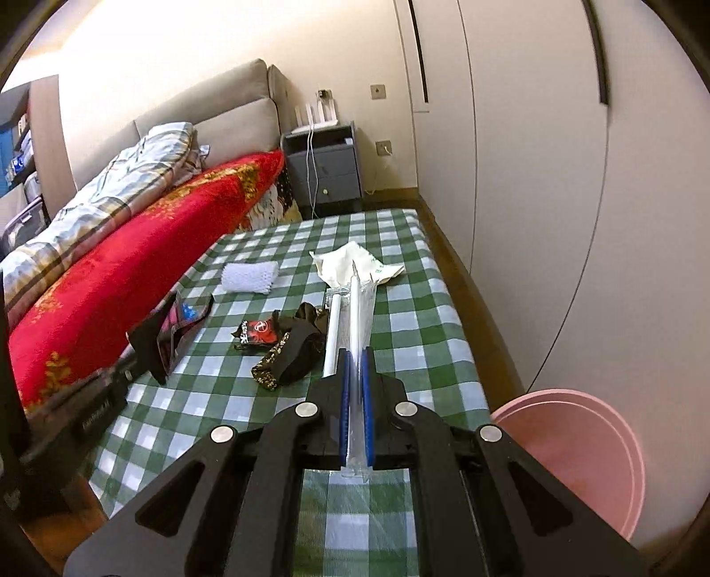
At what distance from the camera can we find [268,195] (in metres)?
0.97

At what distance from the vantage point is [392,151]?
141.2cm

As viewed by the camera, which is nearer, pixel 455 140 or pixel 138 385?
pixel 138 385

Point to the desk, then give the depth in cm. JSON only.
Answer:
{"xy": [413, 311], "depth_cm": 33.4}

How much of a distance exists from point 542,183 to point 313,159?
1.01 meters

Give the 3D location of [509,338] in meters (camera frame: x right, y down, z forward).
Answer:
(0.357, 0.109, 0.550)

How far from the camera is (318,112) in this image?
126.7 centimetres

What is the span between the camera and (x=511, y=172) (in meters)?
0.43

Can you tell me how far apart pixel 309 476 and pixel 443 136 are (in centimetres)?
100.8

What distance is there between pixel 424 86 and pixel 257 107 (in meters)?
0.78

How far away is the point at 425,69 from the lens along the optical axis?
760mm

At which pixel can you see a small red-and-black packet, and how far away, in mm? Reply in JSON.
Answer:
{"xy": [258, 331], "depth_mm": 313}

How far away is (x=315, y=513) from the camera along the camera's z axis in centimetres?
15.9

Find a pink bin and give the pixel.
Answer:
(577, 448)

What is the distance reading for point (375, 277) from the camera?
401 mm

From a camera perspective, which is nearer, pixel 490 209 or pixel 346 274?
pixel 346 274

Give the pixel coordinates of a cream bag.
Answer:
(351,262)

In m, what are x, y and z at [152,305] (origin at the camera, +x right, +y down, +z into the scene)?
(-0.360, 0.025, 0.387)

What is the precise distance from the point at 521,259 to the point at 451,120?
529 mm

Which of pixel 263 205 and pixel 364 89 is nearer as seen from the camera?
pixel 263 205

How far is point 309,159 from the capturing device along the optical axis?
1121 millimetres
